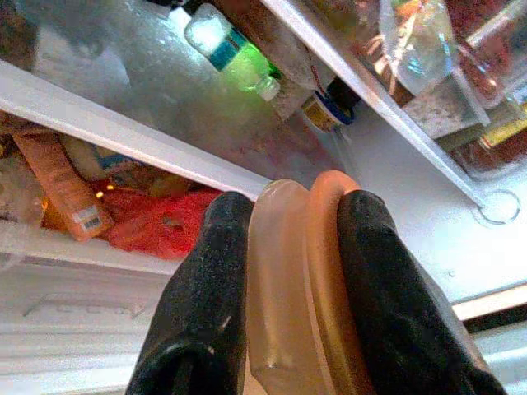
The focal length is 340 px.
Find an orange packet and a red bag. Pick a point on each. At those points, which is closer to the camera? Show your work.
Orange packet: at (85, 217), depth ≈ 39.8 cm
Red bag: at (160, 228), depth ≈ 44.8 cm
Compare the depths: 39.8 < 44.8
Answer: orange packet
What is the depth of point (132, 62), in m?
0.350
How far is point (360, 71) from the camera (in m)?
0.218
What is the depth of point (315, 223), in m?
0.080
